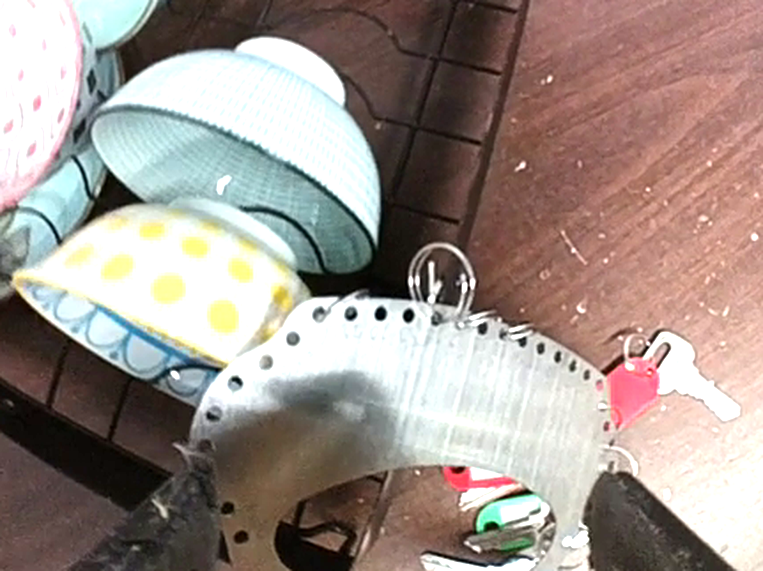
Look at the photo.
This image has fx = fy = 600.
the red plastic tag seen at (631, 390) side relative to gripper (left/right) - Right
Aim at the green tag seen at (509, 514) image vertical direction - Down
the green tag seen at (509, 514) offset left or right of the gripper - Right by 4.4 cm
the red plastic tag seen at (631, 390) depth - 22.7 cm
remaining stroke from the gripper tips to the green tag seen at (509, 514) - 8.3 cm
